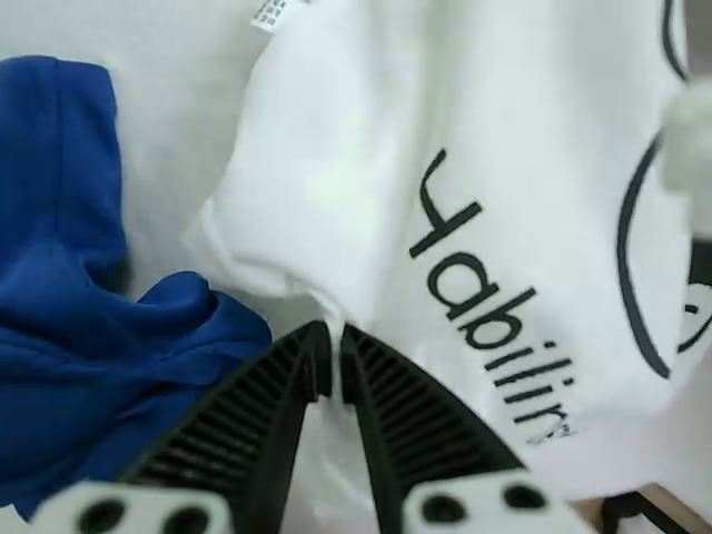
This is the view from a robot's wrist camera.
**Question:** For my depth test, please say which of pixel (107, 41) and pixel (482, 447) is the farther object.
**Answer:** pixel (107, 41)

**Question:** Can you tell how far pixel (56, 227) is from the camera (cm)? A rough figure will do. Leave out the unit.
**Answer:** 17

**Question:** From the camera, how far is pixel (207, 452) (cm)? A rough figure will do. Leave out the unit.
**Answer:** 9

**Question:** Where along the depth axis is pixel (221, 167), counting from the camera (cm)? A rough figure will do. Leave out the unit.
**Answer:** 19

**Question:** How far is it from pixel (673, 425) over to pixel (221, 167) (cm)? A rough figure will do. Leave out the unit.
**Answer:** 20

